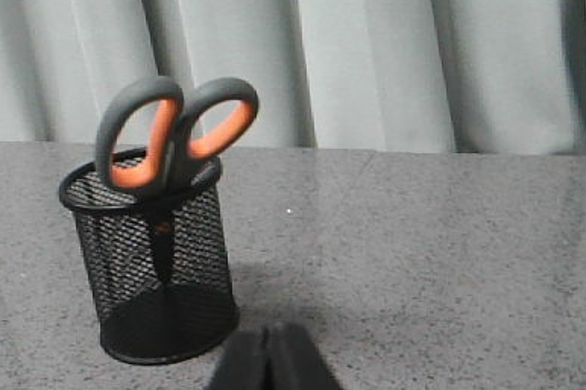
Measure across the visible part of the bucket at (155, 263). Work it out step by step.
Physical size ≈ 7.5 cm
Edge pixels: (87, 268), (226, 251)
Size in pixels = √((226 - 87)² + (268 - 251)²) = 140 px
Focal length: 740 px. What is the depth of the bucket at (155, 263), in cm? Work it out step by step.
Distance = focal length × physical size / size in pixels = 740 × 7.5 / 140 = 39.6 cm
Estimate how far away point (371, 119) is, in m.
0.679
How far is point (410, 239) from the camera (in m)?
0.508
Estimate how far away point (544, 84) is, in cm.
64.5
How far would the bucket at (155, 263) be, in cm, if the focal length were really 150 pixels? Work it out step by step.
Distance = focal length × physical size / size in pixels = 150 × 7.5 / 140 = 8.0 cm
